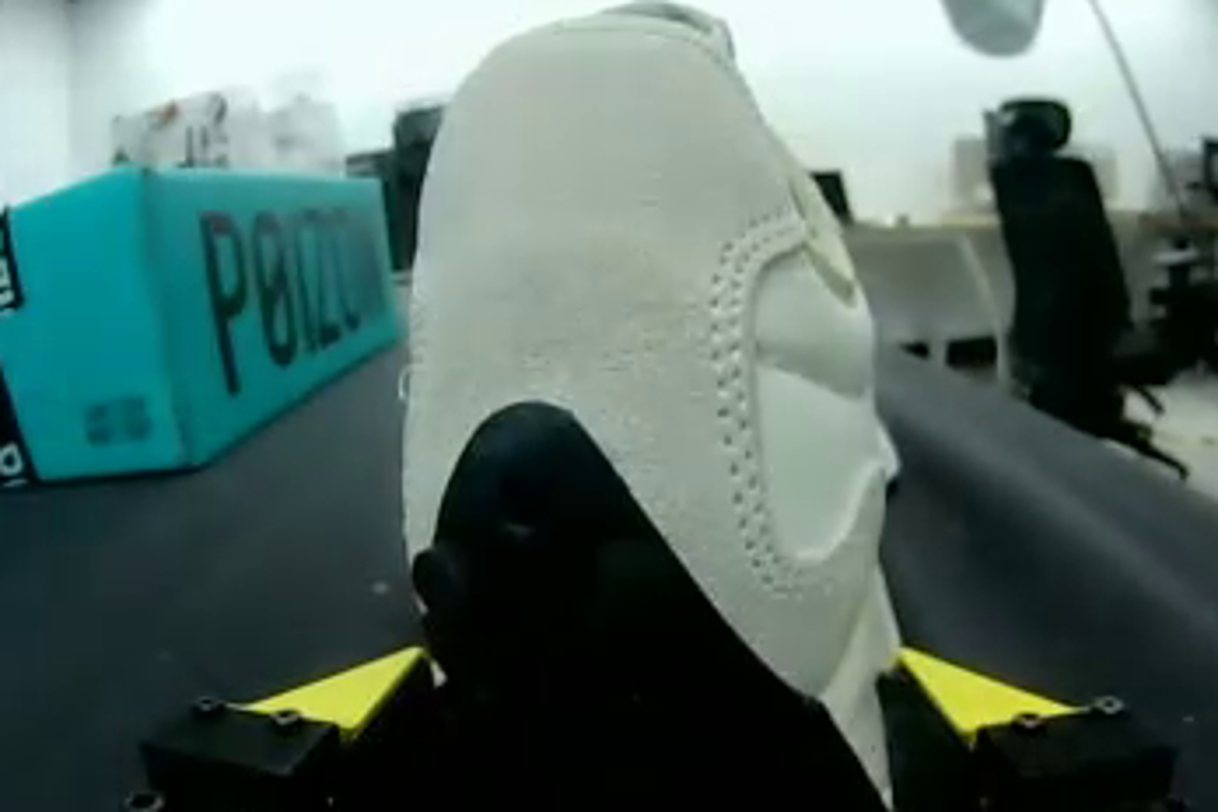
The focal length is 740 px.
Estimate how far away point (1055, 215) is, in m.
1.665
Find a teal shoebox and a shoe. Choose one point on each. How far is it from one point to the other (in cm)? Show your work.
Teal shoebox: pixel (106, 327), depth ≈ 29.9 cm
Shoe: pixel (635, 264), depth ≈ 6.5 cm
Offset across the image ≈ 28.2 cm
Depth offset = 29.9 - 6.5 = 23.4 cm
Straight-line distance = √(offset across the image² + depth offset²) = √(28.2² + 23.4²) = 36.6 cm
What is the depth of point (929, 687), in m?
0.076
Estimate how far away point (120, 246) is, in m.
0.288
